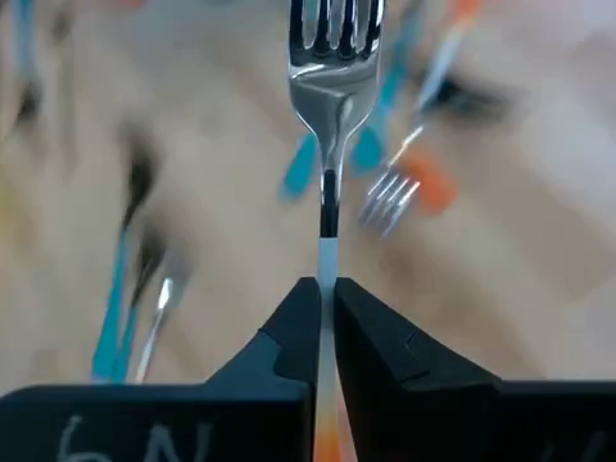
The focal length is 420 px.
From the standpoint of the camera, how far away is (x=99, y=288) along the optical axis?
32.1 centimetres

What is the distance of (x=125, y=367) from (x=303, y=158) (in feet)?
0.662

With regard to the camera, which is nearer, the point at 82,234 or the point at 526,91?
the point at 526,91

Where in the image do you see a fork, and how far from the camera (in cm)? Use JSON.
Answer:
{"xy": [331, 90], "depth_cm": 10.6}

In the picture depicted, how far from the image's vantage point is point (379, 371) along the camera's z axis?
0.070 meters

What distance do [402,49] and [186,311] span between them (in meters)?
0.234

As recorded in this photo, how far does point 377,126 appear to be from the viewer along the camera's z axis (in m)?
0.276

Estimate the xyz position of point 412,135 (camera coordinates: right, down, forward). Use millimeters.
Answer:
(67, -61, 269)

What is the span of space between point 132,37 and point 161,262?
0.650ft

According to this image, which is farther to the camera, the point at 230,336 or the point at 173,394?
the point at 230,336

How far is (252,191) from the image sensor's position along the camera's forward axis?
295mm

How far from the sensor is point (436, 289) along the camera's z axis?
9.88 inches

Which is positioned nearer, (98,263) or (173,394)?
(173,394)

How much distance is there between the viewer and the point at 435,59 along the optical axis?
272 mm

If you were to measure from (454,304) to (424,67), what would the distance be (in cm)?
15.3

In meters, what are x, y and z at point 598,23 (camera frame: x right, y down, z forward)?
(0.171, -0.122, 0.248)

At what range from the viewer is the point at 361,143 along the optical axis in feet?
0.911

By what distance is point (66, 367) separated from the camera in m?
0.318
